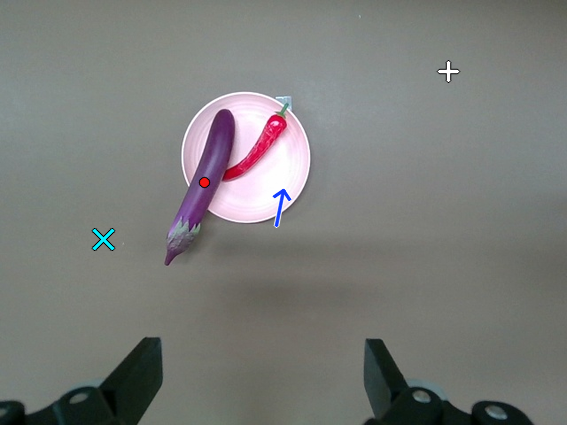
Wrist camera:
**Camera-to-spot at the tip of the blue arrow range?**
53.8 cm

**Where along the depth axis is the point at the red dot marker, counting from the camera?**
49.4 cm

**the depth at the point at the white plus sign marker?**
51.5 cm

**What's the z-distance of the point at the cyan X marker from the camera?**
57.3 cm

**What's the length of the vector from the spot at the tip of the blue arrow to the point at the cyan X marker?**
31.6 cm

